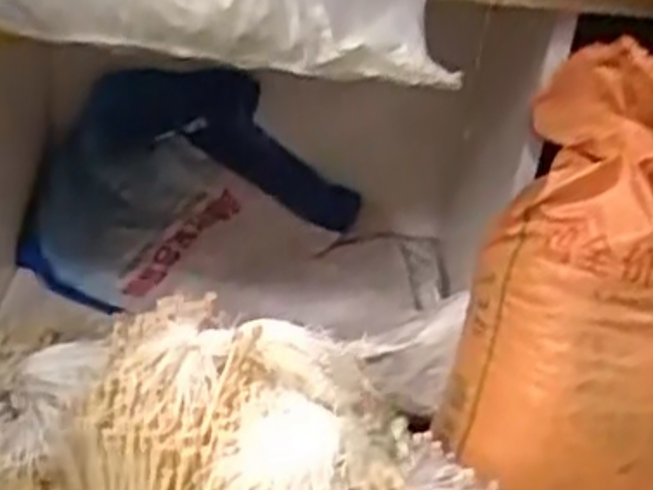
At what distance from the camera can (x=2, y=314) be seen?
1694 mm

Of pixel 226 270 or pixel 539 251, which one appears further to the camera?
pixel 226 270

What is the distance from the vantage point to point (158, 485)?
1142mm

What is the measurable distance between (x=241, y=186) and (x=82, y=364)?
0.641m

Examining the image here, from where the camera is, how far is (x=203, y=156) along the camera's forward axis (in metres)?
1.841

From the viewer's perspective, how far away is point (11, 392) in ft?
4.279

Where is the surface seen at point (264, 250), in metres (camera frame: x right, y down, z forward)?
(-0.114, 0.011, 1.861)

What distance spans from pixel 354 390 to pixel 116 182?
76.6cm

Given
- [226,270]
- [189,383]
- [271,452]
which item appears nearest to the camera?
[271,452]

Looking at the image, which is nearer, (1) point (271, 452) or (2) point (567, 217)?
(1) point (271, 452)

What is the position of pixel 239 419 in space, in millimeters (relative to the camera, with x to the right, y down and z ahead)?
(-97, 196, 1140)

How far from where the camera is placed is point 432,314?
1.620 m

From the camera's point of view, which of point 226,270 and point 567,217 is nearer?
point 567,217

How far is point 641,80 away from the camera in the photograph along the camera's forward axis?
1.302m

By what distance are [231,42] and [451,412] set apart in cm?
58.6

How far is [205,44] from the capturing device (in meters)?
1.158

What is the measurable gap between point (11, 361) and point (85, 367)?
149 mm

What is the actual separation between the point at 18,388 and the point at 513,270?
0.656 meters

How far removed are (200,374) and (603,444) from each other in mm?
498

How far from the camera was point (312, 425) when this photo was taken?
1.132 meters

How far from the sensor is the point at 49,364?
4.333 feet

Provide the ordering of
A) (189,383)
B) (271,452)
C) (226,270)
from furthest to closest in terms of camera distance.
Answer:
1. (226,270)
2. (189,383)
3. (271,452)

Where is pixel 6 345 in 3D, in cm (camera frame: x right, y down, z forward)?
(-45.1, 14.0, 140.7)
